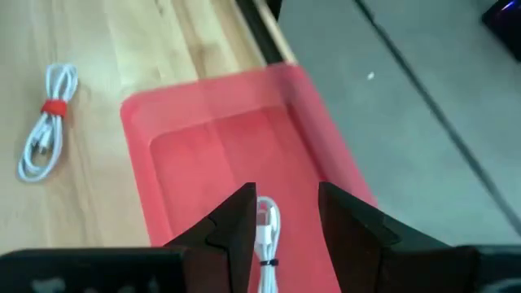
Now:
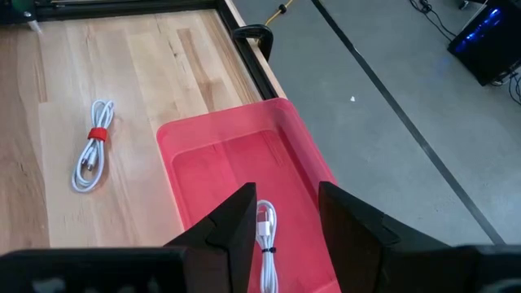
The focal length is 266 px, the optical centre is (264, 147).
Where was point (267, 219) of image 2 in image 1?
[268, 222]
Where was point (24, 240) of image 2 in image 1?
out of view
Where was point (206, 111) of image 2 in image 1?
[196, 80]
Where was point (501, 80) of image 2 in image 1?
out of view
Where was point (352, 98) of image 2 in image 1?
[371, 74]
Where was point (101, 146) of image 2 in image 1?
[58, 123]
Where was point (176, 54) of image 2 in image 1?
[162, 11]
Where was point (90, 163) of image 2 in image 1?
[43, 146]
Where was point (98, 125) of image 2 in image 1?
[55, 97]
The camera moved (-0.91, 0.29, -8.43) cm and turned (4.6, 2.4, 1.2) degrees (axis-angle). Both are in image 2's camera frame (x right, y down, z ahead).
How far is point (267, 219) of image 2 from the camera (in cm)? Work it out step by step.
In image 1: (268, 222)
Lens distortion: small
With the camera's turn undone = (268, 222) rotated by (-4.6, -2.4, -1.2) degrees = (259, 246)
Parallax in y = 246 - 219 = 27 px
Pixels from centre = 246 - 147 = 99 px
Depth = (focal length × move down - pixels from centre × move ahead) / parallax = (266 × 0.29 - 99 × (-8.43)) / 27 = (77.14 - (-834.57)) / 27 = 911.71 / 27 = 33.8 cm
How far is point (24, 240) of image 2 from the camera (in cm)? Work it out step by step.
In image 1: out of view, so can't triangulate
Depth ≈ 28.7 cm
